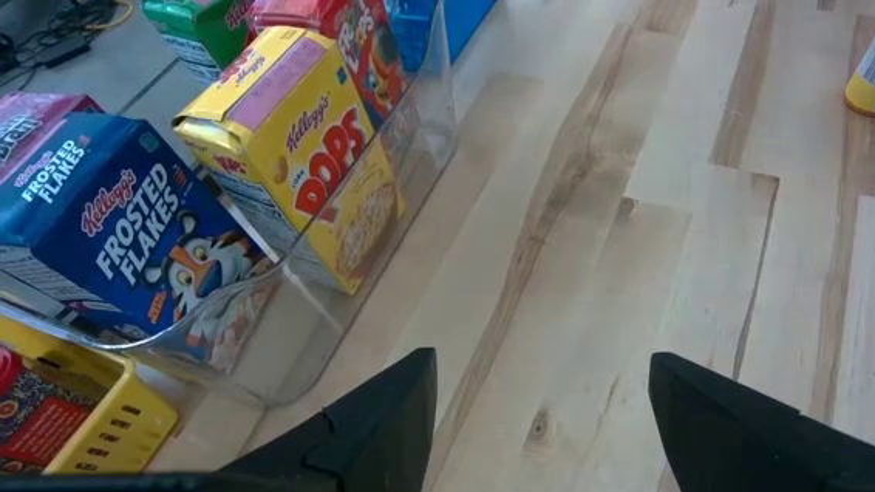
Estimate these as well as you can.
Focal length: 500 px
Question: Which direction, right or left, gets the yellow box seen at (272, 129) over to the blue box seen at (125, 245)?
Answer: left

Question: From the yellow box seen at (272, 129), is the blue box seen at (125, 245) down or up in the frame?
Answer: down

